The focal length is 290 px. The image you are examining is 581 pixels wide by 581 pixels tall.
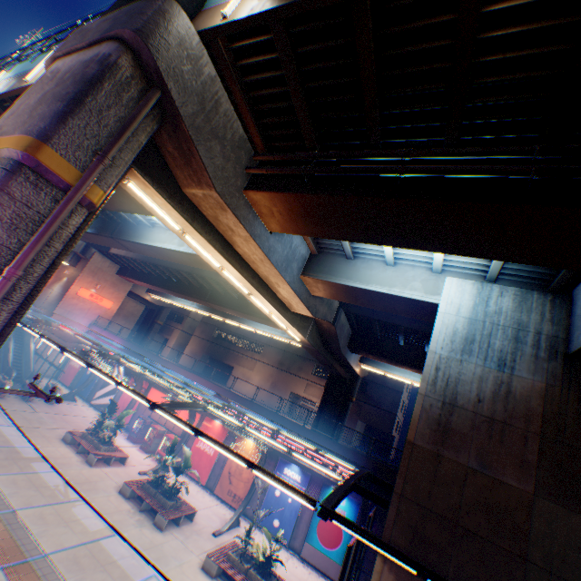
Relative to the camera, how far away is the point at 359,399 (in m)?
40.6

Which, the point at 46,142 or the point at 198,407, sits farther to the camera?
the point at 198,407

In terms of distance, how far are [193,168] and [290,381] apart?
41377 millimetres

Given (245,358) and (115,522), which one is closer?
(115,522)

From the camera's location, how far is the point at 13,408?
2195 centimetres

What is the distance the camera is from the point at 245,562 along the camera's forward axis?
1421 cm

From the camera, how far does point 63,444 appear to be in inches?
780

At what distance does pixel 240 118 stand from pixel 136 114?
348cm

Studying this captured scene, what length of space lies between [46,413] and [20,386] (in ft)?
20.9

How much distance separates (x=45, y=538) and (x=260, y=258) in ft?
47.0

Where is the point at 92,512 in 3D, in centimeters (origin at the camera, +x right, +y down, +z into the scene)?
(-987, 1104, 1445)

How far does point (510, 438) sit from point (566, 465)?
1246 mm

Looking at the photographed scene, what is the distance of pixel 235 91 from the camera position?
763cm

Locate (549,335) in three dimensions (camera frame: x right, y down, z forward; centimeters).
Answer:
(809, 140, 906)

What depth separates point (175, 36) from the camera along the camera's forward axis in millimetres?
6258

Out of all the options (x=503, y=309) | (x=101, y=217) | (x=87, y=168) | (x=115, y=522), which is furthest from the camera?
(x=101, y=217)

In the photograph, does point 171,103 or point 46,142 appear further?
point 171,103

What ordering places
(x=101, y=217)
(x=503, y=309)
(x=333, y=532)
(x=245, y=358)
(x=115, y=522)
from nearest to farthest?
(x=503, y=309), (x=115, y=522), (x=333, y=532), (x=101, y=217), (x=245, y=358)

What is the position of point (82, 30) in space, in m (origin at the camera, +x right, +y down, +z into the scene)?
(-5.35, -6.68, 7.46)

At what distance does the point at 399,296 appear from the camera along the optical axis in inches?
450

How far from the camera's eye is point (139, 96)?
250 inches

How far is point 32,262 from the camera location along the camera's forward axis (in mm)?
5445

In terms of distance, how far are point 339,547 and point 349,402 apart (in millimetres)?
13627
